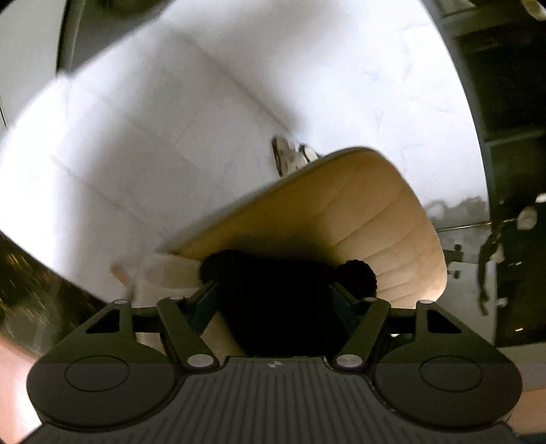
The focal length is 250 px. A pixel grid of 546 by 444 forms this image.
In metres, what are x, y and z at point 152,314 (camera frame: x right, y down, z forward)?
(-0.045, 0.033, 0.085)

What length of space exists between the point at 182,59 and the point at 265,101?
0.470 m

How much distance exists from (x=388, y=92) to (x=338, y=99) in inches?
9.17

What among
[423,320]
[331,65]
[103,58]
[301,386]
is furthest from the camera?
[331,65]

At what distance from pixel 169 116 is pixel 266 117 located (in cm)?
52.2

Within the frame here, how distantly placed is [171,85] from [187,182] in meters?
0.440

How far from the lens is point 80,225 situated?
0.632 m

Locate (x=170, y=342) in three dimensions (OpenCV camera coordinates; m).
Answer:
(-0.032, 0.036, 0.069)

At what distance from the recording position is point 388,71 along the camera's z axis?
81.9cm

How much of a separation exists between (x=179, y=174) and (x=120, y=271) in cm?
41.1

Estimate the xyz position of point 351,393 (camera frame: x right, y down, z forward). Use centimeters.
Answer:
(1.8, 3.8, 4.8)

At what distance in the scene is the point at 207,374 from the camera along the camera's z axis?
0.179ft

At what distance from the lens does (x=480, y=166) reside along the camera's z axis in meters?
0.961

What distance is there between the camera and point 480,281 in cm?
109.2

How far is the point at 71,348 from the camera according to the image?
0.052 metres

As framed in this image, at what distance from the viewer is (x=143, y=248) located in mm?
779

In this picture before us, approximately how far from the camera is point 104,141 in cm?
70.7

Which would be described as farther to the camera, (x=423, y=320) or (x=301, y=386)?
(x=423, y=320)

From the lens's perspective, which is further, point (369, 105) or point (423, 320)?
point (369, 105)

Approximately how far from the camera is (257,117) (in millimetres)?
1186

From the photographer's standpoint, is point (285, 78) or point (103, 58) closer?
point (103, 58)

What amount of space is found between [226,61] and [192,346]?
4.155ft

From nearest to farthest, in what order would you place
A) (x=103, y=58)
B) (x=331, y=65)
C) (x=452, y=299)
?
(x=103, y=58) < (x=331, y=65) < (x=452, y=299)
